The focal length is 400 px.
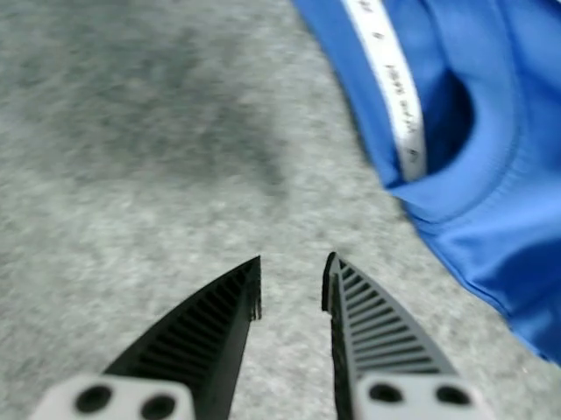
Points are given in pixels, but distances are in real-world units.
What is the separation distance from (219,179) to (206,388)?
8.4 cm

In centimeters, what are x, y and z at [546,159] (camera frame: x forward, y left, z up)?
(14.2, -9.7, 1.7)

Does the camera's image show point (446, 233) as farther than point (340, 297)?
Yes

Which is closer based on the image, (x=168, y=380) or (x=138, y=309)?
(x=168, y=380)

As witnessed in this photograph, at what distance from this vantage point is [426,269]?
15.7cm

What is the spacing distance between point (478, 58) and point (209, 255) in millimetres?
120

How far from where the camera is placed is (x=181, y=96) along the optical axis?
14.2 centimetres

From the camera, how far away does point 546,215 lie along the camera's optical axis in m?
0.146

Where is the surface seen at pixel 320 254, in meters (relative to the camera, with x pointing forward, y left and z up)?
(0.155, -0.018, -0.019)

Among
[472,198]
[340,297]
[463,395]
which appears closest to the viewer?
[463,395]

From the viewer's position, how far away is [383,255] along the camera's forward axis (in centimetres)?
15.5

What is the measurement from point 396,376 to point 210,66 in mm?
114

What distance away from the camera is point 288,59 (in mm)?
142

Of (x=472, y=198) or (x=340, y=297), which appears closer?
(x=340, y=297)

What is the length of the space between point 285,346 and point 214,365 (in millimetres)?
81

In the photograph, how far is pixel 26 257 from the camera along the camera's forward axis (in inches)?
5.94

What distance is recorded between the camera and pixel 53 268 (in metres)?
0.152

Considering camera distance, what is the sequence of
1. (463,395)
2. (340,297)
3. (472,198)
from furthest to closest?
1. (472,198)
2. (340,297)
3. (463,395)

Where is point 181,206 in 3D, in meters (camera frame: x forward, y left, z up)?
(0.150, 0.035, 0.000)

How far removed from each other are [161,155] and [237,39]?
4.9 cm

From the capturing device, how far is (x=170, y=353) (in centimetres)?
8.7

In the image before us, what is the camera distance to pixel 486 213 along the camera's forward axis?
14.6 centimetres
